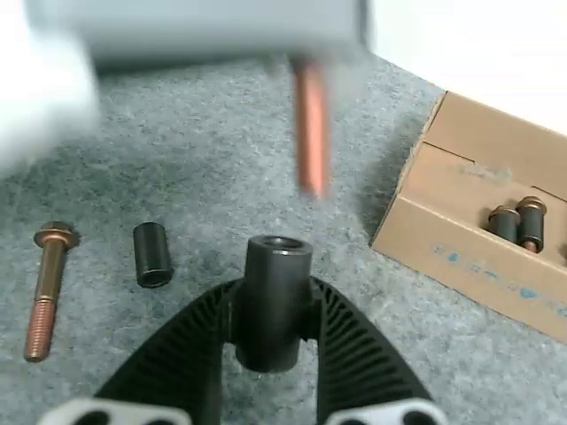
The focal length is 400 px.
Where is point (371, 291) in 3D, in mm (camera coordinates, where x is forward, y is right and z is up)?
(241, 47, -48)

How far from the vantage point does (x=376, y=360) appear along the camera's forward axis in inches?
3.51

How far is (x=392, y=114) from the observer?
1.281 ft

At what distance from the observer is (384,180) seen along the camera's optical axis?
319 millimetres

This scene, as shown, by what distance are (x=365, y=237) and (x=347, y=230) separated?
0.042 ft

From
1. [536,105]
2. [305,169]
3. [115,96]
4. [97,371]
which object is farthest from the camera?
[536,105]

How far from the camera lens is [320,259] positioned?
25.1 cm

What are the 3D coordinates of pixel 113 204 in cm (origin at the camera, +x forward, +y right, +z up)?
(25.2, -11.3, 0.5)

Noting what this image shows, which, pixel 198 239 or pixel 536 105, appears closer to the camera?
pixel 198 239

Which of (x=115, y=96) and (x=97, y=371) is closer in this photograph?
(x=97, y=371)

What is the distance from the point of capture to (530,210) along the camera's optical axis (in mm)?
297

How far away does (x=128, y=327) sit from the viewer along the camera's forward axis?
0.20m

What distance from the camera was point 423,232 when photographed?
0.23 meters

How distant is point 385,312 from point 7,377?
18.9cm

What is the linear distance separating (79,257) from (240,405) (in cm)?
12.1

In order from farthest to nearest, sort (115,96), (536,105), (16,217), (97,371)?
1. (536,105)
2. (115,96)
3. (16,217)
4. (97,371)

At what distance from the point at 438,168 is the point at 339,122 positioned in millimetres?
95

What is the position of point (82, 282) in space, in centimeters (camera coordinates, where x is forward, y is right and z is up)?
(21.3, -11.2, -3.7)

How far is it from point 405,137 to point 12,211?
306mm

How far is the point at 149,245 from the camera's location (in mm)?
220

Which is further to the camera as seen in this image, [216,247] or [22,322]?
[216,247]

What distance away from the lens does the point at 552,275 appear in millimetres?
214

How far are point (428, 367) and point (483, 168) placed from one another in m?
0.20
